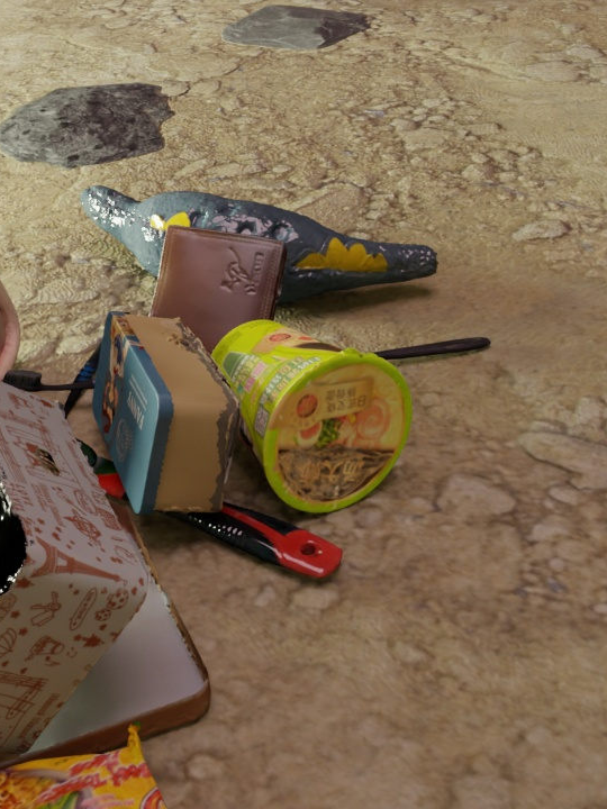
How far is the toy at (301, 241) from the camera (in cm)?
92.5
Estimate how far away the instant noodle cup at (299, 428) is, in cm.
71.0
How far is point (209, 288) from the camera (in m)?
0.813
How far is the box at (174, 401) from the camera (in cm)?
69.6
